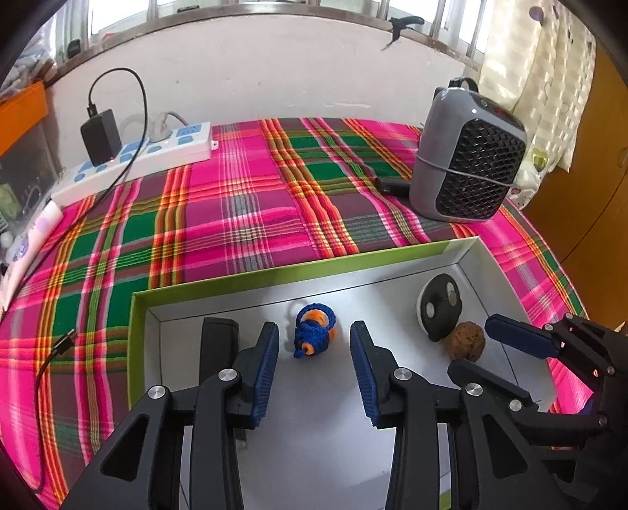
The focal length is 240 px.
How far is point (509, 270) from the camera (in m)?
0.19
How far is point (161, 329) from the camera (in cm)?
12.4
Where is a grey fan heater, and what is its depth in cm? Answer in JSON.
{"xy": [469, 161], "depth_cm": 15.3}
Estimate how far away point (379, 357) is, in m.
0.09
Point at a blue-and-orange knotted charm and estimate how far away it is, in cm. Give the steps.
Location: (314, 330)
Edges: (315, 303), (315, 355)
Span in pixels = 355 - 303 = 52 px
True span ~ 2.7 cm
Distance = focal length * true span / span in pixels = 240 * 2.7 / 52 = 12.5 cm
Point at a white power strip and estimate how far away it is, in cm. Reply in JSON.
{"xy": [134, 161], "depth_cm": 20.3}
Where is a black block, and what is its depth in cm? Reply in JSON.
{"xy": [219, 337], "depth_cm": 10.5}
